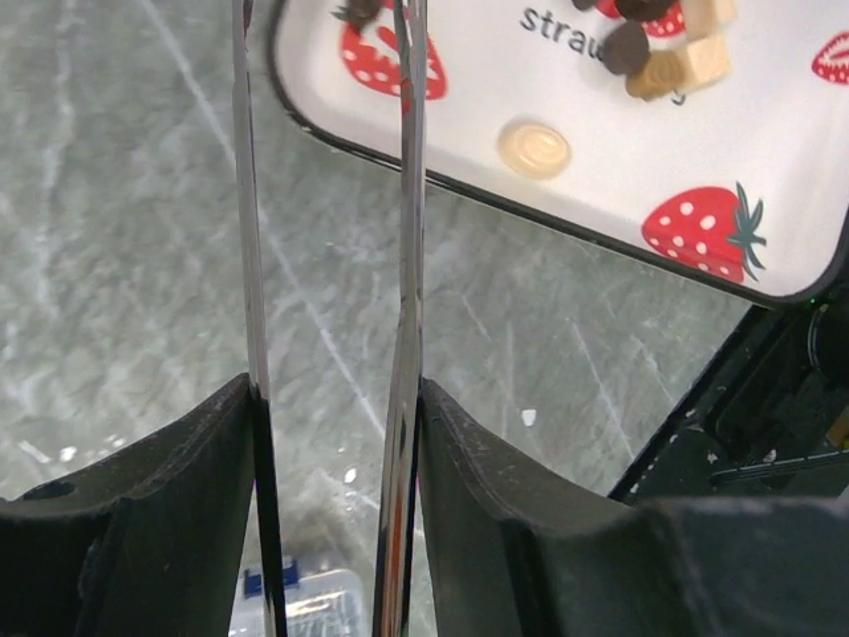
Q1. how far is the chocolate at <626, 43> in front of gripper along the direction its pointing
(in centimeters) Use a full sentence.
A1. The forward offset of the chocolate at <626, 43> from the gripper's fingertips along the gripper's axis is 22.8 centimeters.

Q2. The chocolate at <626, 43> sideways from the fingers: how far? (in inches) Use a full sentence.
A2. The side offset from the fingertips to the chocolate at <626, 43> works out to 5.7 inches to the right.

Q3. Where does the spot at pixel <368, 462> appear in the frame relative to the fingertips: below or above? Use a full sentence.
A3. In the frame, the spot at pixel <368, 462> is below the fingertips.

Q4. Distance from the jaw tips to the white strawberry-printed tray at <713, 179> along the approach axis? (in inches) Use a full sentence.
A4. The forward distance from the fingertips along the gripper's pointing direction to the white strawberry-printed tray at <713, 179> is 7.7 inches.

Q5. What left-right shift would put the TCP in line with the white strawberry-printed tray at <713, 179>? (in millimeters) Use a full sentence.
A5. The lateral move that lines the hand up with the white strawberry-printed tray at <713, 179> is 210 millimeters to the right.

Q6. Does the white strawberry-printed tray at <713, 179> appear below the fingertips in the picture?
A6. No.

